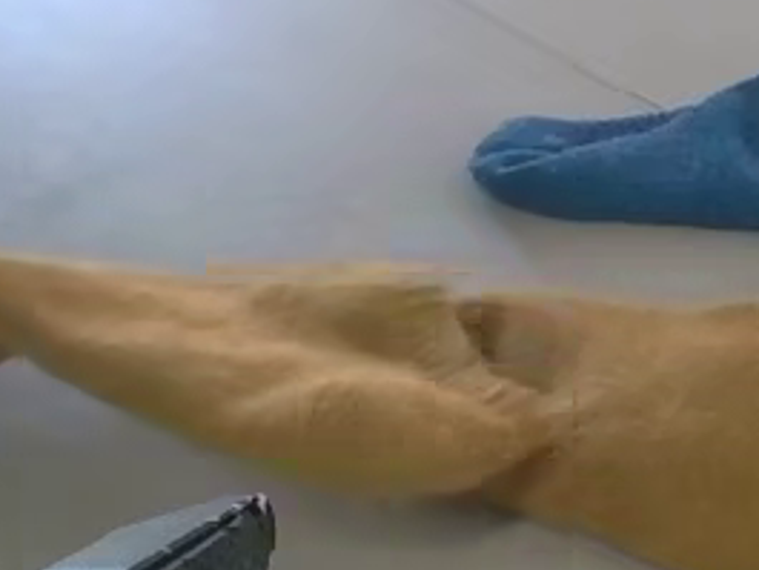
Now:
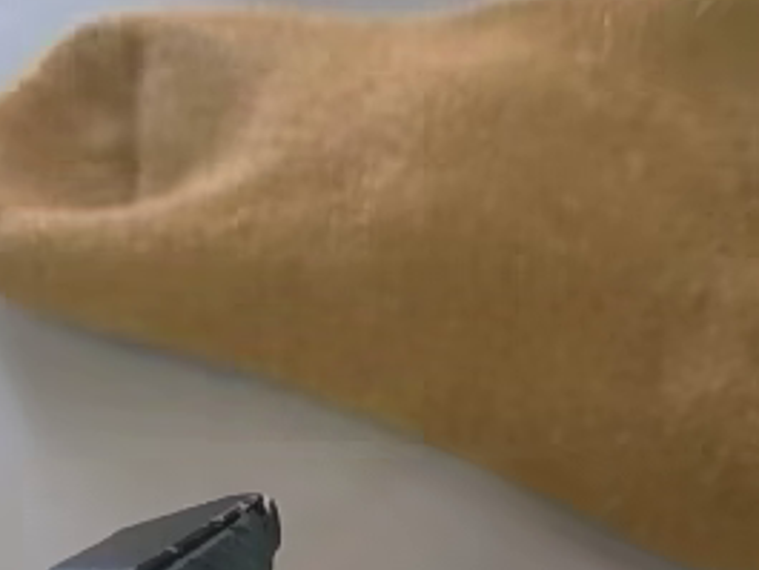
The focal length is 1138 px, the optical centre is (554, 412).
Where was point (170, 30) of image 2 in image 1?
[520, 306]
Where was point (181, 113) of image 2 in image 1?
[537, 361]
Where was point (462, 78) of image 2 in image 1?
[718, 352]
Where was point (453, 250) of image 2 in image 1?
[710, 459]
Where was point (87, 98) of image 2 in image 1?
[468, 347]
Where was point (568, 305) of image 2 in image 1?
out of view
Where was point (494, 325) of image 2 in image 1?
[733, 507]
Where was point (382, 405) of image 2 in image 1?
[658, 552]
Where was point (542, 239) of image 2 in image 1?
out of view
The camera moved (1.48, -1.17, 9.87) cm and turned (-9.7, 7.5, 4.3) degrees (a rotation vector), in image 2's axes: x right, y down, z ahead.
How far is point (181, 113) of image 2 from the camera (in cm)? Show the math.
Match in image 1: (537, 361)
Lens distortion: small
Without the rotation = (537, 361) rotated by (9.7, -7.5, -4.3) degrees = (373, 170)
Shift in x = 373 - 181 = 192 px
Pixels from centre = 373 - 554 = -181 px
Depth = (focal length × move right - pixels from centre × move ahead) / shift = (1138 × 1.48 - (-181) × 9.87) / 192 = (1684.24 - (-1786.47)) / 192 = 3470.71 / 192 = 18.1 cm
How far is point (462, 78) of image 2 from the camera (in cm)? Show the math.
Match in image 1: (718, 352)
Lens distortion: small
Without the rotation = (718, 352) rotated by (9.7, -7.5, -4.3) degrees = (557, 150)
Shift in x = 557 - 462 = 95 px
Pixels from centre = 557 - 554 = 3 px
Depth = (focal length × move right - pixels from centre × move ahead) / shift = (1138 × 1.48 - 3 × 9.87) / 95 = (1684.24 - 29.61) / 95 = 1654.63 / 95 = 17.4 cm
